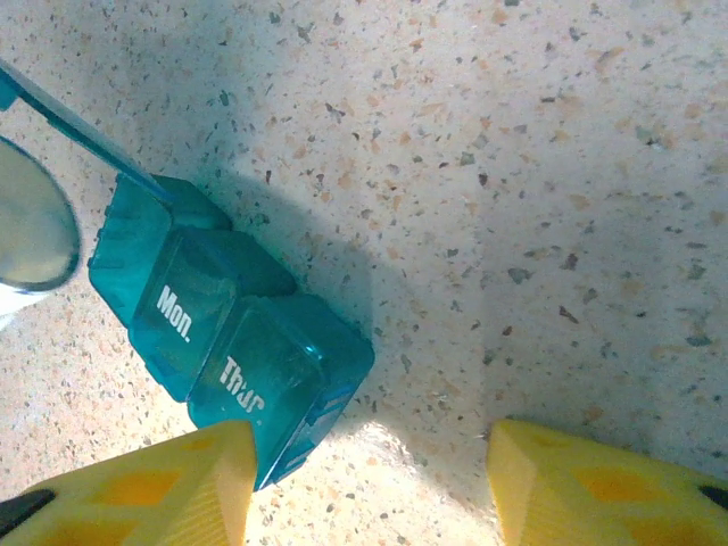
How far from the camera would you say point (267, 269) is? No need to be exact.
4 in.
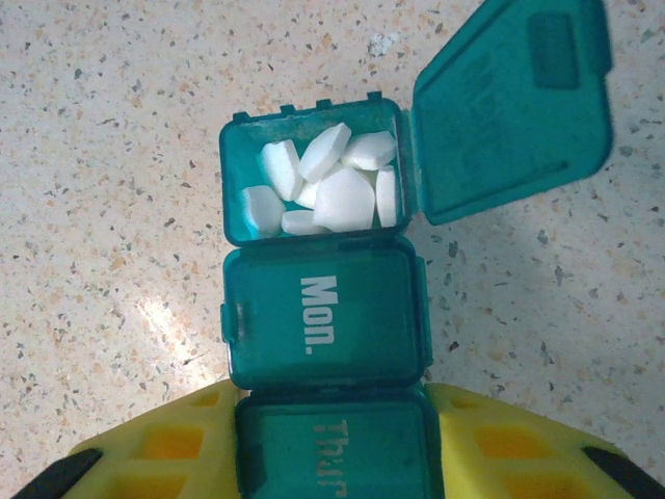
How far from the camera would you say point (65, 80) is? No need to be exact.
6 in.
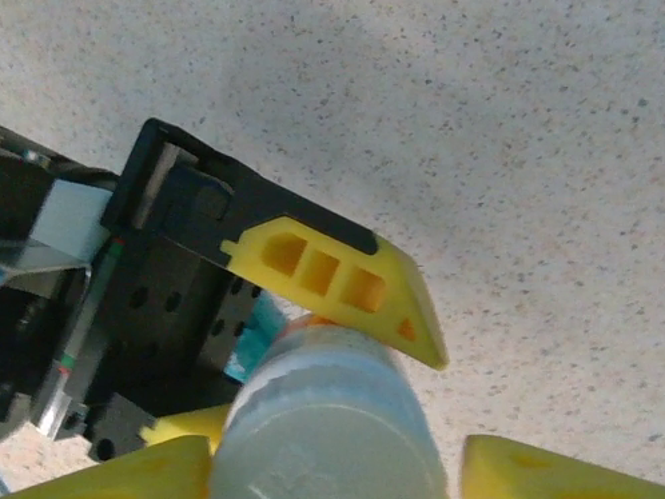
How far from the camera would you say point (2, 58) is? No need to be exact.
16 in.
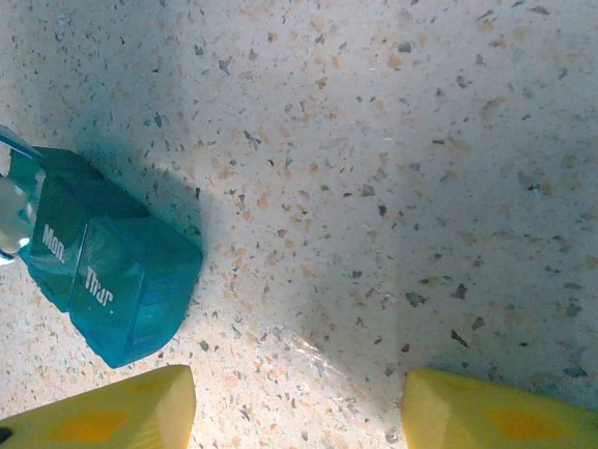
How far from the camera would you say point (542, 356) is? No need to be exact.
3 in.
